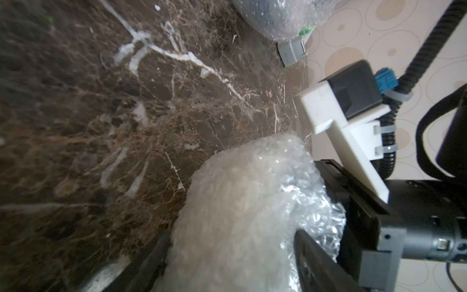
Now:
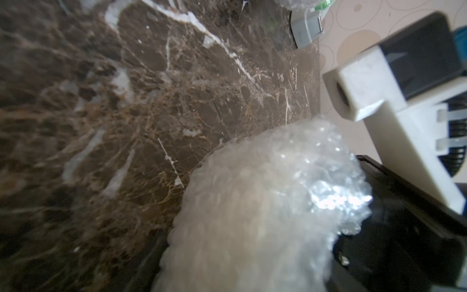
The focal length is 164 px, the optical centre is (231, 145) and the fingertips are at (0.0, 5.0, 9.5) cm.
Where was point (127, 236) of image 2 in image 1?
[142, 228]
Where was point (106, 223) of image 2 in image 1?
[128, 217]
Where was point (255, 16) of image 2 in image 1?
[244, 46]
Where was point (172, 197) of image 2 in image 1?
[176, 198]
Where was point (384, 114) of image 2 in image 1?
[334, 129]
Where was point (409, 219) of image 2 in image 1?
[354, 207]
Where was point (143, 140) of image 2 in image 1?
[154, 154]
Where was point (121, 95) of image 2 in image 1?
[139, 121]
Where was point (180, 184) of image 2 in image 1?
[182, 188]
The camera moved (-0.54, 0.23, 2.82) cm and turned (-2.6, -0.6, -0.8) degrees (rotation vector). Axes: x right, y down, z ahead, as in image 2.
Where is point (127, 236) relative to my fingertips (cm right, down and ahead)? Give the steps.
Same point in image 1: (142, 228)
Lens distortion: small
Without the rotation = (142, 228) rotated by (2.6, 0.6, 0.8) degrees = (145, 217)
Parallax in y = 217 - 236 = -19 px
Pixels from centre = 217 - 145 = 72 px
Depth = (focal length * move down - pixels from centre * move ahead) / parallax = (164 * 0.23 - 72 * 2.82) / (-19) = (37.72 - 203.04) / (-19) = -165.32 / (-19) = 8.7 cm
Right of the camera ≈ -5.5 cm
Down from the camera ≈ 4.5 cm
From the fingertips = (right, down, depth) - fingertips = (-5.5, 4.5, 8.7) - (0.0, 5.0, 9.5) = (-5.5, -0.5, -0.8) cm
Would the fingertips close on that exact spot? no
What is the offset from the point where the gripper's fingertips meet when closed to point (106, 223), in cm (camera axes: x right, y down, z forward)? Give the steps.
Same point in image 1: (128, 217)
Lens distortion: small
Without the rotation = (128, 217) rotated by (2.6, 0.6, 0.8) degrees = (131, 206)
Parallax in x = 131 - 106 = 25 px
Pixels from centre = 131 - 231 = -100 px
Depth = (focal length * move right - pixels from centre * move ahead) / parallax = (164 * (-0.54) - (-100) * 2.82) / 25 = (-88.56 - (-282)) / 25 = 193.44 / 25 = 7.7 cm
Right of the camera ≈ -5.9 cm
Down from the camera ≈ 3.4 cm
From the fingertips = (right, down, depth) - fingertips = (-5.9, 3.4, 7.7) - (0.0, 5.0, 9.5) = (-5.9, -1.6, -1.8) cm
Would the fingertips close on that exact spot? no
